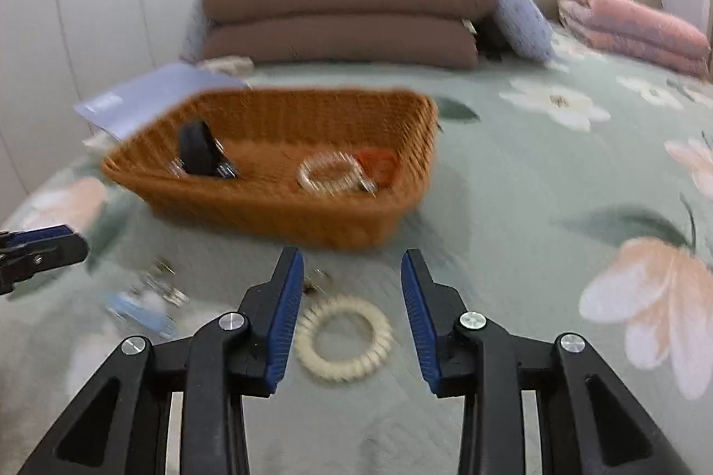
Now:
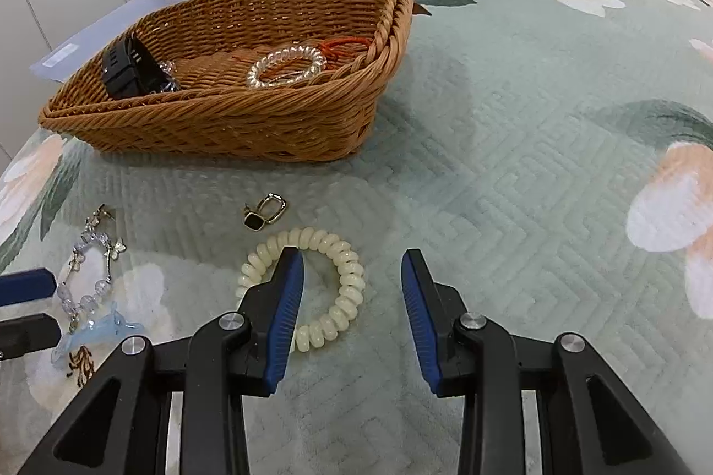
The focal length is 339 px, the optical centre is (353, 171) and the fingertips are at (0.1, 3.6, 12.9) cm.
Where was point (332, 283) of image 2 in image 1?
[367, 337]
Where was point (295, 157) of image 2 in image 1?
[338, 245]
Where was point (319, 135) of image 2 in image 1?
[359, 234]
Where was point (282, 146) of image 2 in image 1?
[328, 237]
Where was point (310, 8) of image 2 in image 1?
[347, 118]
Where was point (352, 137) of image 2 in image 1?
[382, 236]
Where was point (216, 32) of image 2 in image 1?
[262, 122]
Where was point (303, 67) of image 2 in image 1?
[343, 173]
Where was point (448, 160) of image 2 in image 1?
[449, 255]
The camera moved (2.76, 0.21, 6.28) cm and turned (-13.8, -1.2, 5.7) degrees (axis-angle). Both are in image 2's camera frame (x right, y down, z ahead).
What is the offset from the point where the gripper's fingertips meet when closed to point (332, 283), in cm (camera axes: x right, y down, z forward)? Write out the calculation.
Same point in image 1: (367, 337)
Lens distortion: too large to triangulate
Estimated depth ≈ 13.6 cm
Right of the camera ≈ -0.9 cm
Down from the camera ≈ 4.7 cm
From the fingertips = (right, down, depth) - fingertips = (-0.9, 4.7, 13.6) - (0.1, 3.6, 12.9) = (-1.0, 1.1, 0.7) cm
Between the fingers? maybe
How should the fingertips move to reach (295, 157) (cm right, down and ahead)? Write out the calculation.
Same point in image 1: (338, 245)
Lens distortion: small
Corrected for the turn = (338, 245) rotated by (13.8, 1.2, -5.7) degrees = (349, 163)
Parallax in x = 349 - 295 = 54 px
Pixels from centre = 349 - 353 = -4 px
Depth = (focal length × move right - pixels from centre × move ahead) / parallax = (339 × 2.76 - (-4) × 6.28) / 54 = (935.64 - (-25.12)) / 54 = 960.76 / 54 = 17.8 cm
Right of the camera = (x - centre x) × depth / focal length = (295 - 353) × 17.8 / 339 = -3.0 cm
Down from the camera = (y - centre y) × depth / focal length = (157 - 171) × 17.8 / 339 = -0.7 cm
From the fingertips = (right, down, depth) - fingertips = (-3.0, -0.7, 17.8) - (0.1, 3.6, 12.9) = (-3.1, -4.3, 4.9) cm
Between the fingers? no
